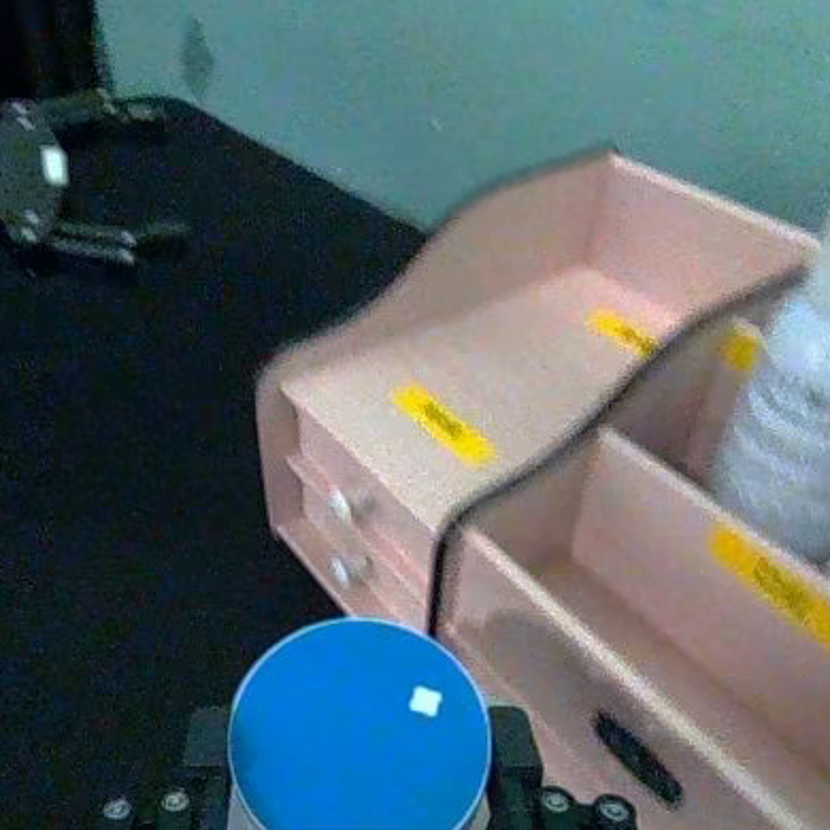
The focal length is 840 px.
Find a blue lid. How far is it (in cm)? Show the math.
Location: (360, 728)
Opposite edges: (230, 744), (490, 744)
Apparent size = 490 − 230 = 260 px
Physical size ≈ 4.6 cm
Distance from the camera = focal length × physical size ÷ apparent size = 840 × 4.6 ÷ 260 = 14.9 cm
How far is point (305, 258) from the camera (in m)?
0.587
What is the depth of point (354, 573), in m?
0.339
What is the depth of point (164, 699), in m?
0.327
